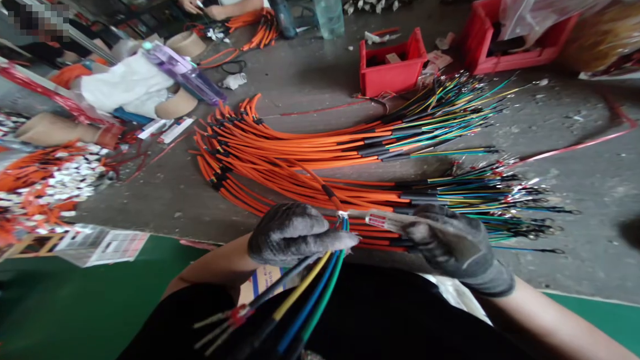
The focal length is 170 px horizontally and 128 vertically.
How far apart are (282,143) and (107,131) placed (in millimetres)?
1044

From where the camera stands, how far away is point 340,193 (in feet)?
1.269

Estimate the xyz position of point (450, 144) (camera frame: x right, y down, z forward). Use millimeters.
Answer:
(315, -114, 430)

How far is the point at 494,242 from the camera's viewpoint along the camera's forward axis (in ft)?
1.067

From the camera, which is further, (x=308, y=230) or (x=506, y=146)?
(x=506, y=146)

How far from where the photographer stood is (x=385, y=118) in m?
0.490

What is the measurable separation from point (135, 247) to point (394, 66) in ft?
7.670

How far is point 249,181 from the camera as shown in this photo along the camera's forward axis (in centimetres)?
52.3

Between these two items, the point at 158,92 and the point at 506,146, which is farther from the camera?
the point at 158,92

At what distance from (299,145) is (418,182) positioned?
32.3cm

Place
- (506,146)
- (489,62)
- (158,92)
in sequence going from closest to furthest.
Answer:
1. (506,146)
2. (489,62)
3. (158,92)

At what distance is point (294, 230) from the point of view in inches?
5.52

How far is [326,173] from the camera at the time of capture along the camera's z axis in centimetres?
47.6

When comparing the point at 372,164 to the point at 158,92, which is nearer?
the point at 372,164

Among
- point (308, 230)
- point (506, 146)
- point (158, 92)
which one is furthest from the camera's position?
point (158, 92)

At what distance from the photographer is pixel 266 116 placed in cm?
64.2

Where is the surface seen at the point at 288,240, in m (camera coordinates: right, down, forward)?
(-0.027, 0.068, 0.147)

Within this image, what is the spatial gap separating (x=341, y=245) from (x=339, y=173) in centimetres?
34.0

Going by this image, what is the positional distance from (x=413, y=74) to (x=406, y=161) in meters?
0.317

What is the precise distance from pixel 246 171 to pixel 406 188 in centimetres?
41.9

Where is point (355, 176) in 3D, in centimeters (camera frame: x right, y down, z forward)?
(9.1, -1.3, 45.4)

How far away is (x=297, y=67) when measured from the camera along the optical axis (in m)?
0.720

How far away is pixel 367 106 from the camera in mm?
546
